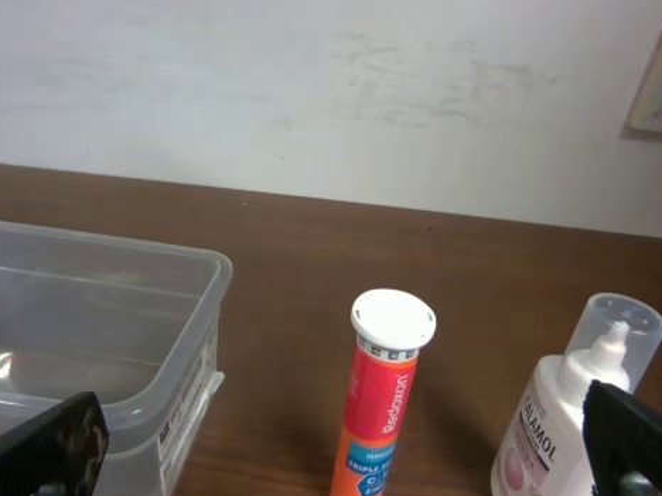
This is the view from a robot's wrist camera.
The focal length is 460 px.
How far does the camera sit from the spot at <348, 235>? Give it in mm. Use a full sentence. From where the picture was taken, the spot at <348, 235> is about 547 mm away.
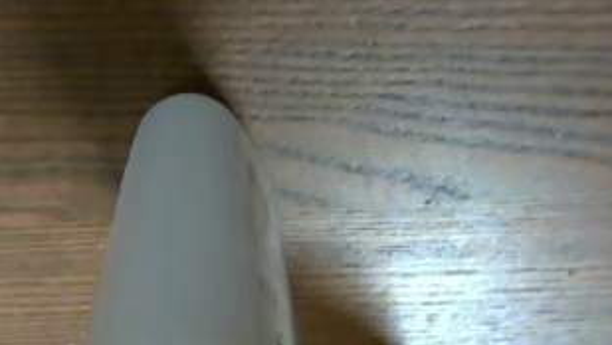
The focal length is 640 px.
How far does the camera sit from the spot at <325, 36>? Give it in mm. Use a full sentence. From where the picture was taken, the spot at <325, 36> is about 142 mm away.
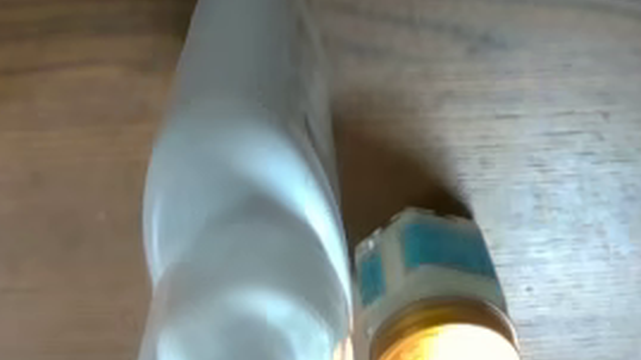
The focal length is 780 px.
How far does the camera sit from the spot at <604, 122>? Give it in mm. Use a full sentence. From where the picture was taken, the spot at <604, 122> is about 223 mm away.
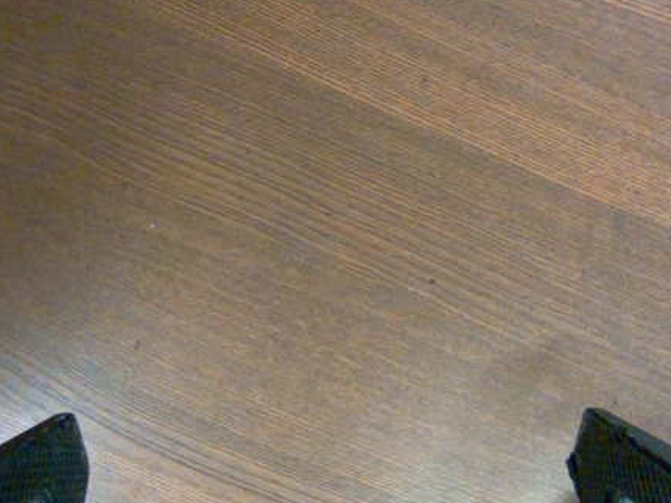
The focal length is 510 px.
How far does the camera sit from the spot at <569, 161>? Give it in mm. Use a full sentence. From where the picture was taken, the spot at <569, 161> is about 332 mm away.
